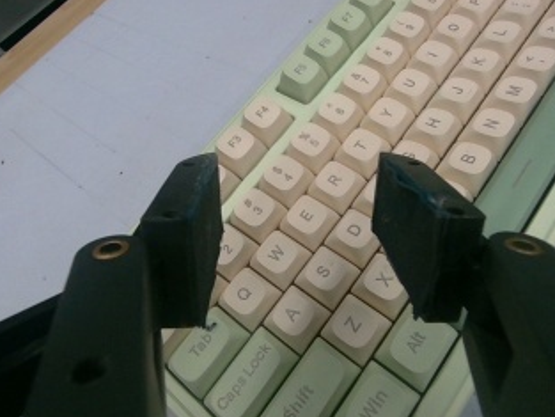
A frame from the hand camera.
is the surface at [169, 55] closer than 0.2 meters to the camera No.
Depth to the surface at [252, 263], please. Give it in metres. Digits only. 0.147
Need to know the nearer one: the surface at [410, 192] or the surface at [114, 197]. surface at [410, 192]
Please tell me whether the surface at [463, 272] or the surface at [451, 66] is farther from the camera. surface at [451, 66]
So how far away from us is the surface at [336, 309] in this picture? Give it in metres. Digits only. 0.135
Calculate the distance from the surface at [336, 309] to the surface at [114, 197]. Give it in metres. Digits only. 0.151
